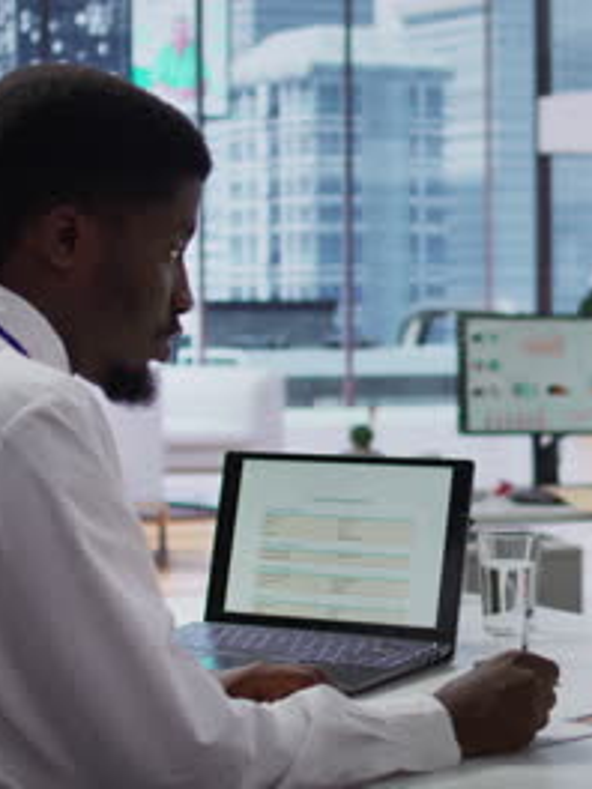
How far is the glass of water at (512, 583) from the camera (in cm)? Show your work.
Edges: (509, 530), (509, 647)
Physical size ≈ 13.9 cm
Apparent size = 647 − 530 = 117 px
Focal length ≈ 1550 px
Distance = focal length × physical size ÷ apparent size = 1550 × 13.9 ÷ 117 = 184.1 cm
